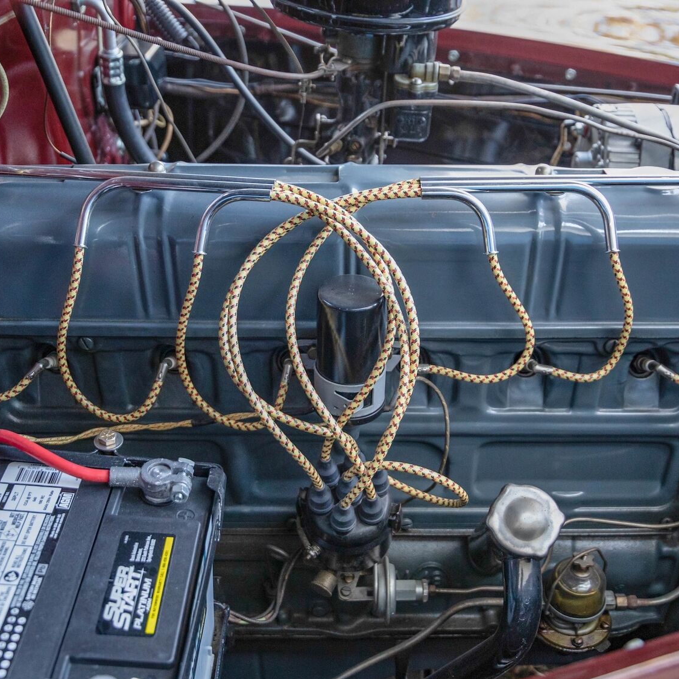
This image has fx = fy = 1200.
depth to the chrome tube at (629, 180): 46 inches
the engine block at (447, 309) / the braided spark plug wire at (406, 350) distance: 5 inches
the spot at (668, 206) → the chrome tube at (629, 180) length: 2 inches
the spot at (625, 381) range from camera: 48 inches
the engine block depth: 46 inches
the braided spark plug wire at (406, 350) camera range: 42 inches
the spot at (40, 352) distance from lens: 47 inches
